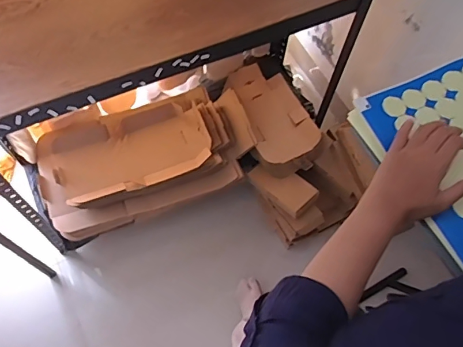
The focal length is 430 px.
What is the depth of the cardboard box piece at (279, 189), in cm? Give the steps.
Opposite edges: (255, 167), (309, 208)
Physical size ≈ 20.2 cm
Size in the image = √((309 - 255)² + (208 - 167)²) = 68 px
Depth = focal length · physical size / size in the image = 430 · 20.2 / 68 = 127.7 cm
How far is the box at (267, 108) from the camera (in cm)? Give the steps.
Opposite edges: (248, 65), (296, 158)
Physical size ≈ 32.8 cm
Size in the image = √((296 - 248)² + (158 - 65)²) = 105 px
Depth = focal length · physical size / size in the image = 430 · 32.8 / 105 = 134.3 cm
